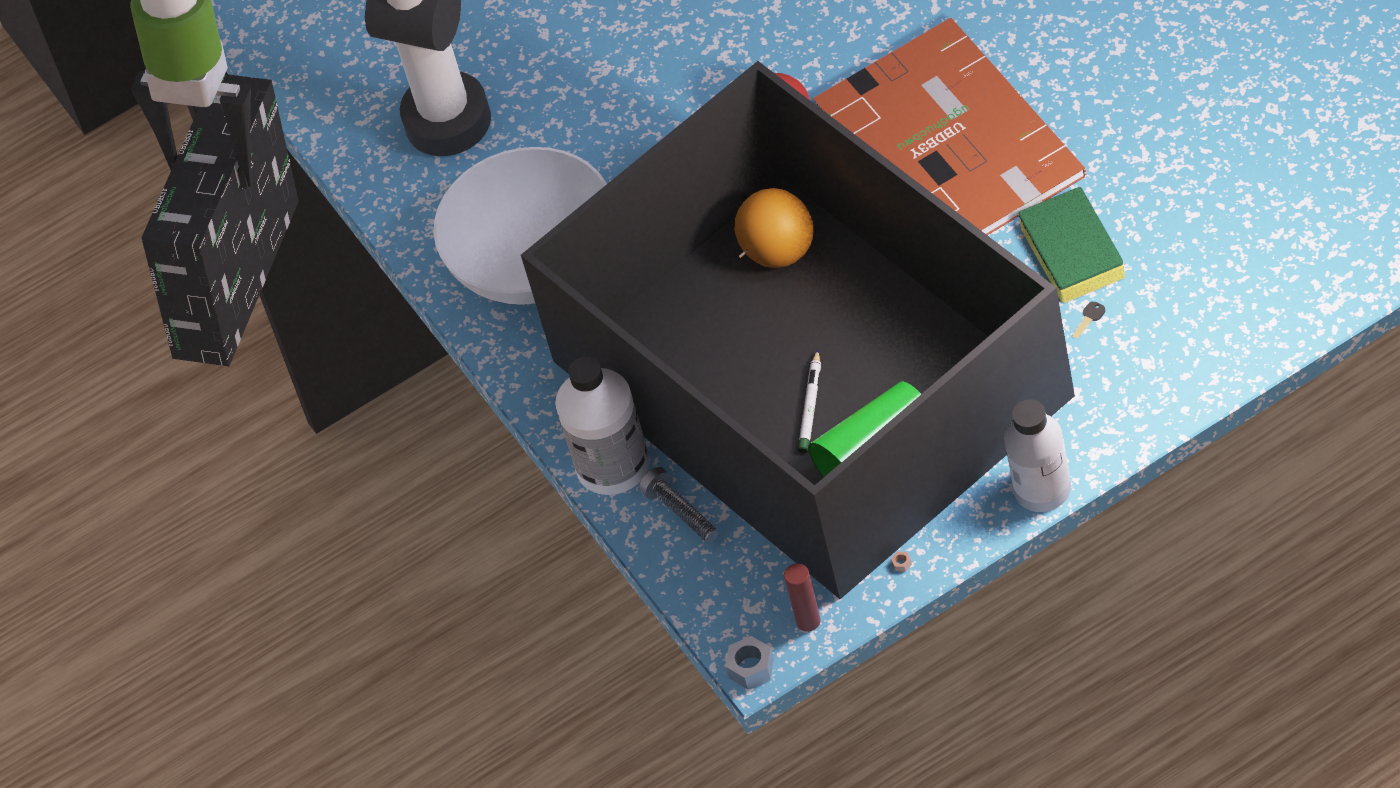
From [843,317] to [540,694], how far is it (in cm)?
96.3

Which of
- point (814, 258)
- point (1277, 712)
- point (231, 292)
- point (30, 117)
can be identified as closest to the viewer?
point (231, 292)

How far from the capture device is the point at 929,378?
15.954 feet

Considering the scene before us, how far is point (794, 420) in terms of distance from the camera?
4.859 meters

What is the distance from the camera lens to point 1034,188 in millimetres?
4958

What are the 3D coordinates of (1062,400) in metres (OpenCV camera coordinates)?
(0.334, 0.006, 4.817)

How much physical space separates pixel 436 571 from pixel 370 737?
0.222 m

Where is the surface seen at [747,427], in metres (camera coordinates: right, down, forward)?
(0.044, 0.031, 4.863)

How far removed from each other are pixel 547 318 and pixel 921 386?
354mm

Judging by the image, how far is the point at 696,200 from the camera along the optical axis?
4.946 metres

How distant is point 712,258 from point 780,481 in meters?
0.395

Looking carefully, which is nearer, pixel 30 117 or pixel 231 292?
pixel 231 292

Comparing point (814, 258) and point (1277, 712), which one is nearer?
point (814, 258)

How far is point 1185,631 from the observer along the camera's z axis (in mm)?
5654

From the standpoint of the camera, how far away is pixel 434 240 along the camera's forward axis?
505.3 centimetres

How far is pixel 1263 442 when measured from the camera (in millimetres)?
5779

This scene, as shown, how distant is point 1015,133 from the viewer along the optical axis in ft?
16.404
